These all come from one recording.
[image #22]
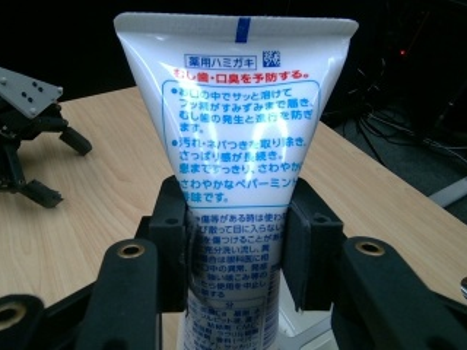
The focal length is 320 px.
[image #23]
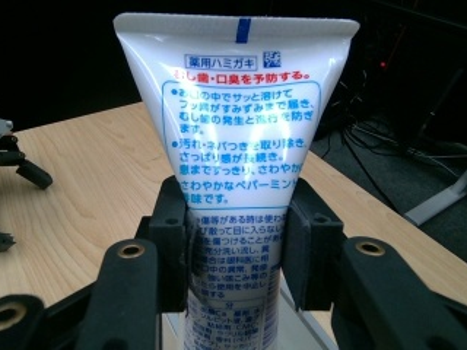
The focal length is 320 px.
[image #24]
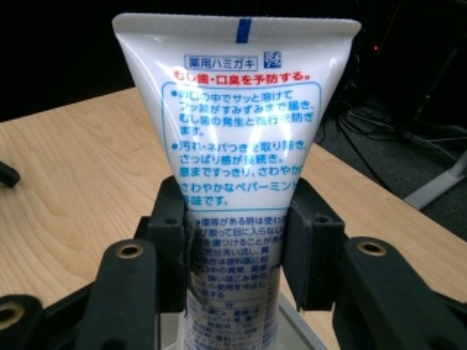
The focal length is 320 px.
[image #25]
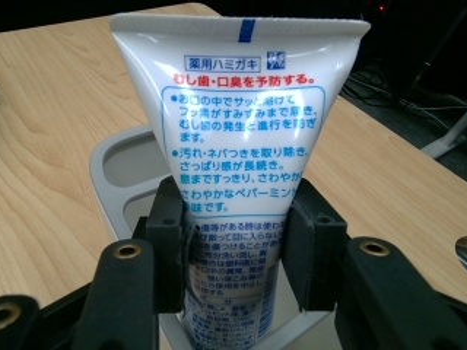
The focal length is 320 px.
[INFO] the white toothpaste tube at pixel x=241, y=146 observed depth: 0.080 m
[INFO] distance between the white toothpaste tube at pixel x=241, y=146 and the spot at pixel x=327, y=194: 0.248 m
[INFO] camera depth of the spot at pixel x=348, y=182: 0.327 m
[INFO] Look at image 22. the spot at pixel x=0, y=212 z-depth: 0.331 m
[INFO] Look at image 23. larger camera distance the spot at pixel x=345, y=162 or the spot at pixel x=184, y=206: the spot at pixel x=345, y=162
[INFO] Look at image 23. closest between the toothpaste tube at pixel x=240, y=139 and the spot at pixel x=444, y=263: the toothpaste tube at pixel x=240, y=139
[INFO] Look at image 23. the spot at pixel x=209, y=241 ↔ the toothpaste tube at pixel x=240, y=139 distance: 0.029 m
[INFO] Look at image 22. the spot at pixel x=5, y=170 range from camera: 0.306 m
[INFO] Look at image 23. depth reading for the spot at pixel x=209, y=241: 0.086 m
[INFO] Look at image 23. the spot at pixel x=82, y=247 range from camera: 0.330 m
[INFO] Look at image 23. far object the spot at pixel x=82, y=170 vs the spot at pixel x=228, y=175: the spot at pixel x=82, y=170
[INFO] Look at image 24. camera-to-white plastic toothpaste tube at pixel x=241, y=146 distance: 0.080 m
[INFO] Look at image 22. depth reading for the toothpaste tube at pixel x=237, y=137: 0.081 m
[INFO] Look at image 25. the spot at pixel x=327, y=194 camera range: 0.311 m
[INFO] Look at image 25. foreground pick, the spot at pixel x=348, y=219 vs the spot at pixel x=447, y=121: the spot at pixel x=348, y=219
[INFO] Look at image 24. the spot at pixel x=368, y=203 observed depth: 0.400 m
